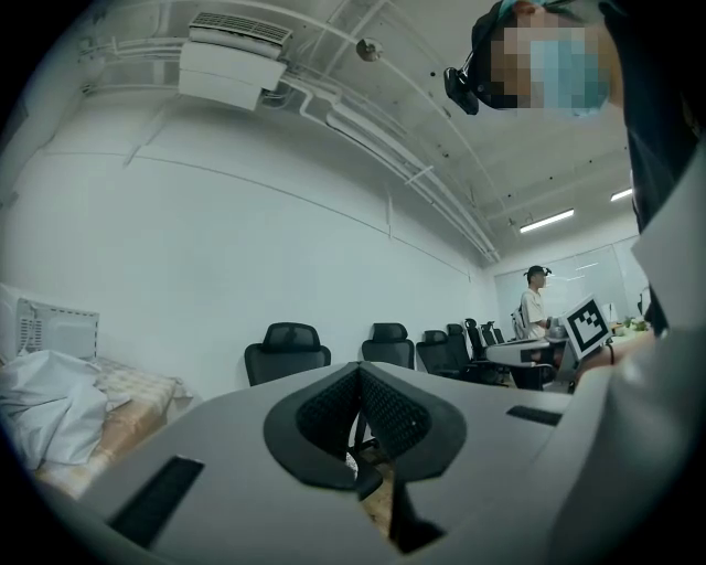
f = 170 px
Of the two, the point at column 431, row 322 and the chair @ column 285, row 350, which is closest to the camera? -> the chair @ column 285, row 350
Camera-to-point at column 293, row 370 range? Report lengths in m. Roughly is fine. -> 0.9 m
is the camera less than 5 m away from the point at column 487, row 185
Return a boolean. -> true
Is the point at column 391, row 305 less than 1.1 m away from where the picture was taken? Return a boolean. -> false
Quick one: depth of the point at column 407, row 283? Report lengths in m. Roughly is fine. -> 1.8 m
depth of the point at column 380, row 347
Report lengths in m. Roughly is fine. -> 1.3 m
